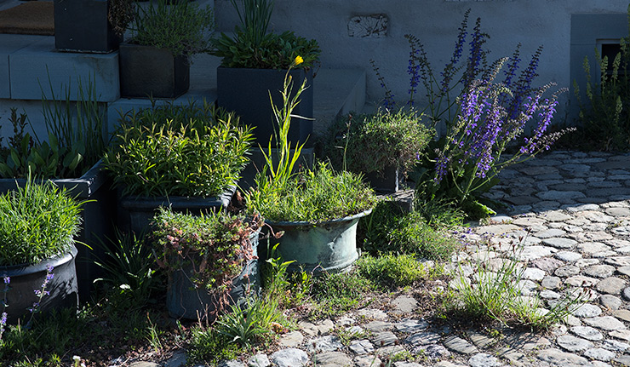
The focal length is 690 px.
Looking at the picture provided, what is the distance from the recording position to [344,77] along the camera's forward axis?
6727 mm

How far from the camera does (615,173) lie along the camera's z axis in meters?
6.20

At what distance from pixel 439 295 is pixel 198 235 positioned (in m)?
1.41

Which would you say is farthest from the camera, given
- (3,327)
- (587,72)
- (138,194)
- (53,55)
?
(587,72)

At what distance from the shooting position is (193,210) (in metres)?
3.81

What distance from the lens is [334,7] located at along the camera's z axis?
7070 millimetres

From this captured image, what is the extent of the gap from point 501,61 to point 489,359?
7.92 ft

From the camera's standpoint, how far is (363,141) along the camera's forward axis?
4688 millimetres

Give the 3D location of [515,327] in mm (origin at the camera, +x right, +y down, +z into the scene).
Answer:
(1029, 738, 3531)

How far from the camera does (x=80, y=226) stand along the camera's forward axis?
373 centimetres

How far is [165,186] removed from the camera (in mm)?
3840

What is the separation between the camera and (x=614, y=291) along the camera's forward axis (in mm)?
3975

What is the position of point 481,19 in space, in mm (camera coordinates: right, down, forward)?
(1682, -1660, 6953)

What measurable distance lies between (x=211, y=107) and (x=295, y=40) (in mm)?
852

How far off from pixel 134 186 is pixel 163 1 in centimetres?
149

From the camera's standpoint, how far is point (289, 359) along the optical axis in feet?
10.7

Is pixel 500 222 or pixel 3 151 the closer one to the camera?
pixel 3 151

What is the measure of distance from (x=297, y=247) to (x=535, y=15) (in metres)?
4.28

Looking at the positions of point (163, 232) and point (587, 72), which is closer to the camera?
point (163, 232)

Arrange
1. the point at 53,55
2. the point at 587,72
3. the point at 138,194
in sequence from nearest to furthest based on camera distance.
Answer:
the point at 138,194, the point at 53,55, the point at 587,72

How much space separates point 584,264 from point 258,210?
6.89 ft

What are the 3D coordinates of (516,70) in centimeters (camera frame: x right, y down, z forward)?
(204, -115, 697)

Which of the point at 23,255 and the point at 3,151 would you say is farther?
the point at 3,151
